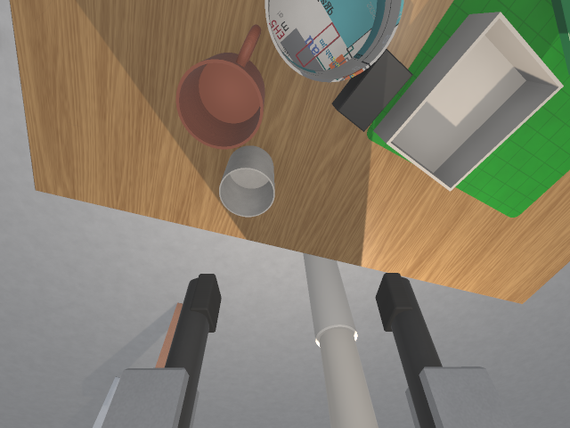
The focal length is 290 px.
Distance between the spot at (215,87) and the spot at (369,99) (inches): 7.3
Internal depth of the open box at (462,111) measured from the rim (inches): 1.9
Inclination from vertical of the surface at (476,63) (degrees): 90
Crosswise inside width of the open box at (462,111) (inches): 4.5
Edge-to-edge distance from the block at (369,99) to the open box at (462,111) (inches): 0.9
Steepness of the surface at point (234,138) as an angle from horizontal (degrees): 90
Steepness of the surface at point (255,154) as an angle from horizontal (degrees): 89
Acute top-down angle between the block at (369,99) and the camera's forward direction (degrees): 39
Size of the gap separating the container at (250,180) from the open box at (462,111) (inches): 5.7
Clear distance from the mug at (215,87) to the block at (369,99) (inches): 3.4
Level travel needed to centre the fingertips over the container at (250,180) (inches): 3.1
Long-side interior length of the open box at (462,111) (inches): 6.0
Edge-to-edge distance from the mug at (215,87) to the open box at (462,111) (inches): 6.1
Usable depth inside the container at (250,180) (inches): 2.9
